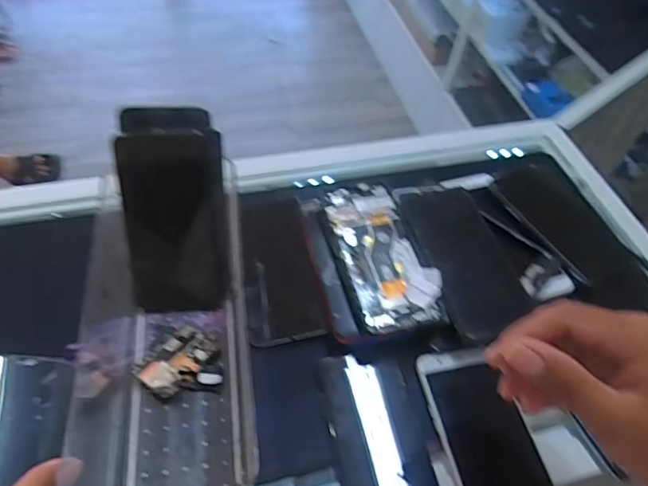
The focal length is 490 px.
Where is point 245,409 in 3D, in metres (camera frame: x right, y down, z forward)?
(-0.063, 0.134, 0.394)

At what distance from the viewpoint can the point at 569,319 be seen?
0.885ft

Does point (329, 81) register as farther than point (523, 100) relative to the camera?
Yes

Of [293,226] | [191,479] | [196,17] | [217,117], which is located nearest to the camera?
[191,479]

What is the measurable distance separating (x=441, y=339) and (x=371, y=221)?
0.125 meters

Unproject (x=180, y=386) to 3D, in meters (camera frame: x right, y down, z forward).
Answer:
(-0.115, 0.116, 0.394)

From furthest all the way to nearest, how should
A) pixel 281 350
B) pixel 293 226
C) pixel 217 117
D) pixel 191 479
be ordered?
pixel 217 117, pixel 293 226, pixel 281 350, pixel 191 479

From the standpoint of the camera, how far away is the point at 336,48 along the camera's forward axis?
236.4 centimetres

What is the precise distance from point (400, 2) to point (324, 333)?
6.548ft

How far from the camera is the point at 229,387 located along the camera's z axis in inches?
15.80

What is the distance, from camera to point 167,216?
16.46 inches

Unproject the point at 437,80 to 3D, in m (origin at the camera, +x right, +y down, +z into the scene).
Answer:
(0.454, -0.646, 1.955)

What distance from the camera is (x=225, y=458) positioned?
14.67 inches

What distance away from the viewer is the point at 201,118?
15.90 inches

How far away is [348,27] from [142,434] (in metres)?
2.444

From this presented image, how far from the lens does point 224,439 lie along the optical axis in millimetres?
380

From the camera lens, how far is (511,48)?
5.180ft

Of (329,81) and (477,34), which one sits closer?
(477,34)

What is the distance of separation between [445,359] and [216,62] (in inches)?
85.53

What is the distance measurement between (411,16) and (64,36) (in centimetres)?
159.5

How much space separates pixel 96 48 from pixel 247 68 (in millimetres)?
704

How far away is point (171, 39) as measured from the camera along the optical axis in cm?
238.4
